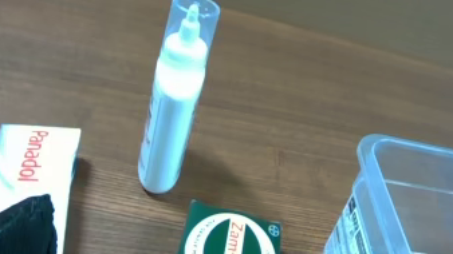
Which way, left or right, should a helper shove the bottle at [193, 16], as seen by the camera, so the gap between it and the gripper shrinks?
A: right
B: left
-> A: right
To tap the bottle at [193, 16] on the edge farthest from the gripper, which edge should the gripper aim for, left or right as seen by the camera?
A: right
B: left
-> B: left
